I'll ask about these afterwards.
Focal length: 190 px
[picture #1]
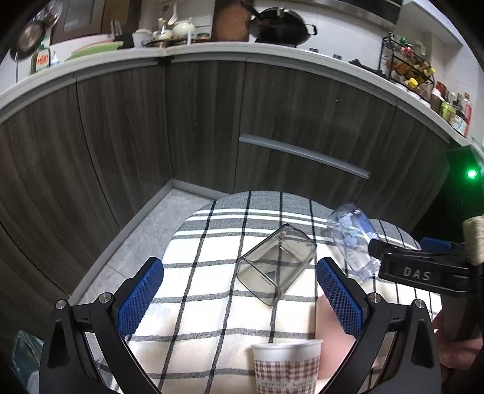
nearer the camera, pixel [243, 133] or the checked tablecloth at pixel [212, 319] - the checked tablecloth at pixel [212, 319]
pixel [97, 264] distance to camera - 608 millimetres
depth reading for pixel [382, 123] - 501 millimetres
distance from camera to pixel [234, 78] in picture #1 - 597 millimetres
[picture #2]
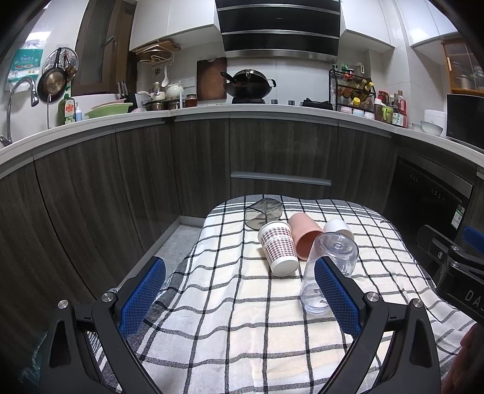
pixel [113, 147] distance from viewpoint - 625 millimetres
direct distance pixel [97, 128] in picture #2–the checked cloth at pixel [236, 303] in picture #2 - 745 millimetres
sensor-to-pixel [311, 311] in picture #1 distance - 206 millimetres
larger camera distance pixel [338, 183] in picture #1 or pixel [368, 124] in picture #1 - pixel [338, 183] in picture #1
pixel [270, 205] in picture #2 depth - 486 millimetres
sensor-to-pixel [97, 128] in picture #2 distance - 513 millimetres
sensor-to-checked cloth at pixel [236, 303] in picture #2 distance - 275 millimetres
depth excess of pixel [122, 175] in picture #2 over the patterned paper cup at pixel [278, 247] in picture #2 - 383 millimetres
